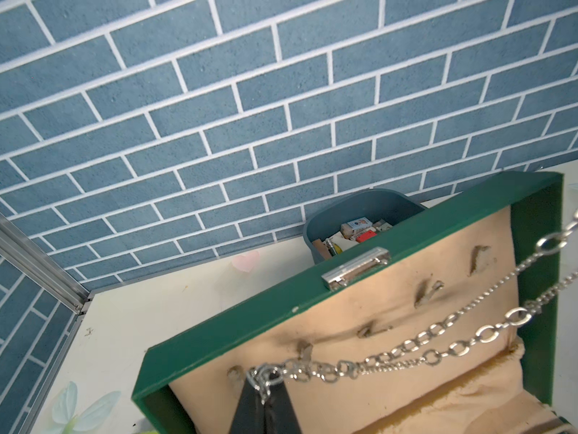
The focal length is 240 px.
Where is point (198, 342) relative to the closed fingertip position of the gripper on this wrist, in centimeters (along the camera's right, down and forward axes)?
(-3.2, -0.2, 1.4)

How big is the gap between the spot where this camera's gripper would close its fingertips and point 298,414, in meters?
0.076

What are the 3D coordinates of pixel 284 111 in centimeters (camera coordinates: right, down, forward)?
(-0.9, -13.3, 34.4)

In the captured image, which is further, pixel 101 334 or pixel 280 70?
pixel 101 334

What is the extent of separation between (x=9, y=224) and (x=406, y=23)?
0.652 meters

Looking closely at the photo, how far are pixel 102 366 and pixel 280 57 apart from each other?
1.576ft

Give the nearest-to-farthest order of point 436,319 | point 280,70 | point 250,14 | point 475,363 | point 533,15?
1. point 436,319
2. point 475,363
3. point 250,14
4. point 280,70
5. point 533,15

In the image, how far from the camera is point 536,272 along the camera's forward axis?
0.508 feet

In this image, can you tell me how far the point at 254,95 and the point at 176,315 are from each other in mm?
335

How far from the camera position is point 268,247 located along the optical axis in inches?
18.00

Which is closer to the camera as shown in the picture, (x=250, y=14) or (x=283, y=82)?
(x=250, y=14)

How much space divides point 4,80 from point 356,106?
44.1cm

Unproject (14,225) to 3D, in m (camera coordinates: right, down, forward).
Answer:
(-0.468, 0.011, 0.364)

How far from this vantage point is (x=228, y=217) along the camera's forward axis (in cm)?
42.7

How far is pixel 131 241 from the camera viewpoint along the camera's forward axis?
420 mm

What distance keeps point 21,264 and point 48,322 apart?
114 millimetres

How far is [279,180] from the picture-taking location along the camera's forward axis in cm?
40.4

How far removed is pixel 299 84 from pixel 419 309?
285 mm

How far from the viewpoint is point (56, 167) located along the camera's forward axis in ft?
1.073

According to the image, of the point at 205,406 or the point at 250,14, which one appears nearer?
the point at 205,406

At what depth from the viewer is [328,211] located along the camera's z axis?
41.4 centimetres

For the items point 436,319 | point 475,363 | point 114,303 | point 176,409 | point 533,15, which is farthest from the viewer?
point 114,303

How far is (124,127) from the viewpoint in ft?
1.032

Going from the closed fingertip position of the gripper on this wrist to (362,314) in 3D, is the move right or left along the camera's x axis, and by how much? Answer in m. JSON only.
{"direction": "right", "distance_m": 0.050}

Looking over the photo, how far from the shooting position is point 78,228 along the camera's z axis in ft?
1.274

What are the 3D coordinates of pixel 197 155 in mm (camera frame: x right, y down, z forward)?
(-138, -84, 355)

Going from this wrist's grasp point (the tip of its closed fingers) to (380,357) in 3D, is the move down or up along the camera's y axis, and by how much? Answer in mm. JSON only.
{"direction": "down", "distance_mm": 23}
